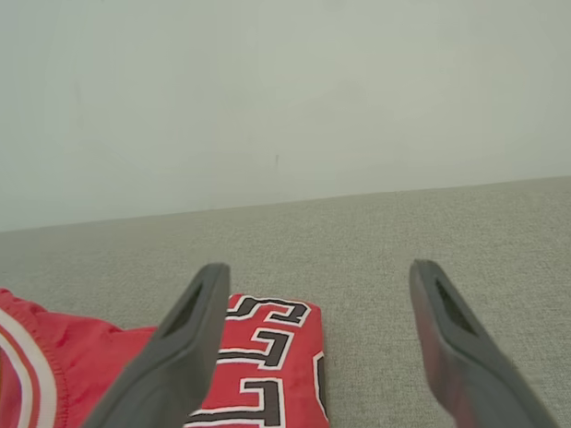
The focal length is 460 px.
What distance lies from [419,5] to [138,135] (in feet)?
1.392

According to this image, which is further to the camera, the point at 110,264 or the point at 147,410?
the point at 110,264

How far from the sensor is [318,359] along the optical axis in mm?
244

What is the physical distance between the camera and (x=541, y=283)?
0.293 m

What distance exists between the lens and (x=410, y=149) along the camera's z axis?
2.091 feet

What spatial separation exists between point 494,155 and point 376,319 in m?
0.430

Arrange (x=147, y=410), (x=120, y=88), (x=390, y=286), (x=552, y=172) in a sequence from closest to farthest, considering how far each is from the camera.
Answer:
1. (x=147, y=410)
2. (x=390, y=286)
3. (x=552, y=172)
4. (x=120, y=88)

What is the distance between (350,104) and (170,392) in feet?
1.933

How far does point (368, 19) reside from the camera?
22.96 inches

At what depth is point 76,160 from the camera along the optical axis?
0.739 m

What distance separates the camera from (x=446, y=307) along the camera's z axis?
92 millimetres

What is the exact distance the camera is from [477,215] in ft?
1.322

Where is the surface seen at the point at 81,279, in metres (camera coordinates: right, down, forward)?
(-0.177, 0.058, 0.413)

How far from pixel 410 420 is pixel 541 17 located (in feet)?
1.754

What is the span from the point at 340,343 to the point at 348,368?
0.069 feet

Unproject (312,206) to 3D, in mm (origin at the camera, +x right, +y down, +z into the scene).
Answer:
(30, -9, 488)

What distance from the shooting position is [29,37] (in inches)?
26.52

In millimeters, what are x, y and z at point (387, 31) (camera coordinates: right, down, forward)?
(131, -229, 585)

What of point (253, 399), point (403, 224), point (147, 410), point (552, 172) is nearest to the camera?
point (147, 410)

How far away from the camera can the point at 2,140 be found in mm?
748

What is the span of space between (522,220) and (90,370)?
1.150 feet

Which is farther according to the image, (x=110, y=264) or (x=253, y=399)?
(x=110, y=264)

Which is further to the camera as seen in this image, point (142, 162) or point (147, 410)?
point (142, 162)
